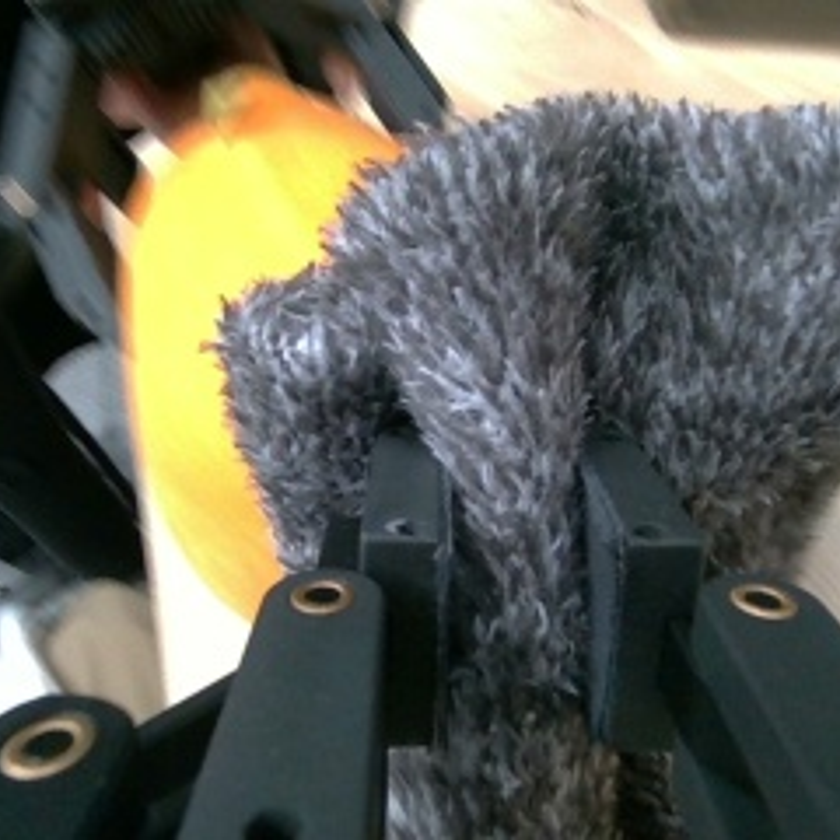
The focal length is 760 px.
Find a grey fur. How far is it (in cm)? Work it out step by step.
Pixel: (680, 278)
Endpoints: (366, 178), (798, 551)
Size in pixels = √((798 − 366)² + (551 − 178)²) = 571 px
Real size ≈ 6.8 cm
Depth = focal length × real size ÷ size in pixels = 760 × 6.8 ÷ 571 = 9.1 cm
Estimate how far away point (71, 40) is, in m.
0.185
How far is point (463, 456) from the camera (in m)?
0.079
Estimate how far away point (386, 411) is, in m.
0.087
